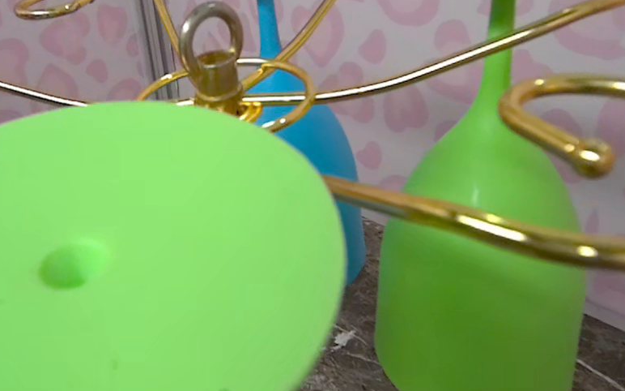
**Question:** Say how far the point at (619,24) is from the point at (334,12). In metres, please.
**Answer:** 0.27 m

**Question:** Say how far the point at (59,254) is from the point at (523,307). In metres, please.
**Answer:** 0.18 m

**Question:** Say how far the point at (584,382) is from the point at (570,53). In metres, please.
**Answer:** 0.25 m

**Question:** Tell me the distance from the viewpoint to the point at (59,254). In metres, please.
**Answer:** 0.07 m

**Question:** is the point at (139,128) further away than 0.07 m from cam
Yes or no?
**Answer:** yes

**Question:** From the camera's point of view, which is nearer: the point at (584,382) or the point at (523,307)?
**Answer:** the point at (523,307)

